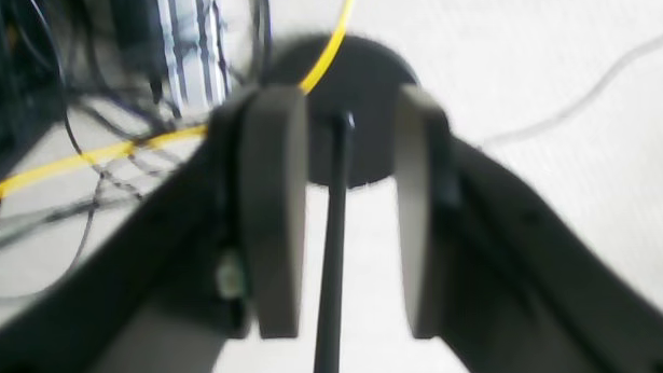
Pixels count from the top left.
Q: What's farther from the viewpoint: the point at <397, 326> or the point at <359, 198>?
A: the point at <359, 198>
B: the point at <397, 326>
A: B: the point at <397, 326>
Q: Please identify which of the point at <636, 124> and the point at <41, 252> is nearest the camera.
A: the point at <41, 252>
B: the point at <636, 124>
A: B: the point at <636, 124>
Q: i need the depth for the point at <401, 340>
A: 103 cm
B: 432 cm
C: 166 cm
D: 267 cm
A: A: 103 cm
Q: Q: distance between the point at <588, 33> and the point at <359, 198>?
A: 12 cm
B: 21 cm
C: 37 cm
A: C: 37 cm
Q: Next, the distance between the point at <41, 252> and the point at <397, 326>.
A: 58 cm
B: 95 cm
A: A: 58 cm
